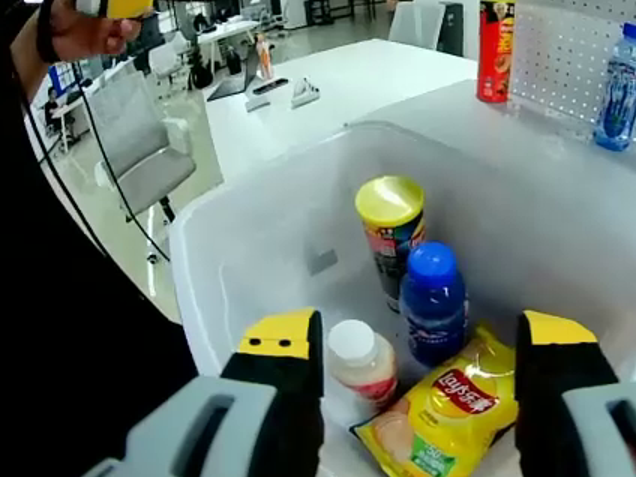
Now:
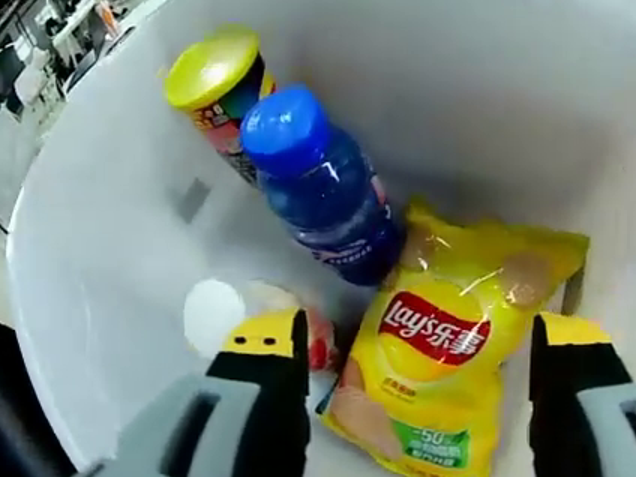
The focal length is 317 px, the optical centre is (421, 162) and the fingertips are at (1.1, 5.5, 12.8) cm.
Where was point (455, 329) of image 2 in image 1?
[477, 396]
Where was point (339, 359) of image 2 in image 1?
[394, 396]
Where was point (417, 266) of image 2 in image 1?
[470, 358]
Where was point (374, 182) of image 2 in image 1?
[465, 304]
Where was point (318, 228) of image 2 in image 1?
[423, 317]
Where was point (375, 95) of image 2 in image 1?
[482, 247]
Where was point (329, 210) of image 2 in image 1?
[434, 310]
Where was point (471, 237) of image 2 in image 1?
[508, 353]
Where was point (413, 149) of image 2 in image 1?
[494, 290]
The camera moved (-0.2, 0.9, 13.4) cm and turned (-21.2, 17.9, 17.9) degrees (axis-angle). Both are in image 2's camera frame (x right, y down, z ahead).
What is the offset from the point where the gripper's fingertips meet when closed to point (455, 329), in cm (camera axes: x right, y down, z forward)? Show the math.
Match in image 1: (477, 396)
Lens distortion: too large to triangulate
Estimated depth ≈ 15.0 cm
Right of the camera ≈ 1.8 cm
Down from the camera ≈ 8.9 cm
From the fingertips = (right, down, depth) − fingertips = (1.8, 8.9, 15.0) − (1.1, 5.5, 12.8) = (0.7, 3.4, 2.2) cm
If I closed now, would that point be between the fingertips? no
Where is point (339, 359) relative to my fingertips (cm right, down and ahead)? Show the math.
Match in image 1: (394, 396)
Lens distortion: too large to triangulate
Estimated depth ≈ 20.5 cm
Right of the camera ≈ -6.3 cm
Down from the camera ≈ 15.3 cm
From the fingertips = (right, down, depth) − fingertips = (-6.3, 15.3, 20.5) − (1.1, 5.5, 12.8) = (-7.4, 9.8, 7.7) cm
If I closed now, would that point be between the fingertips? no
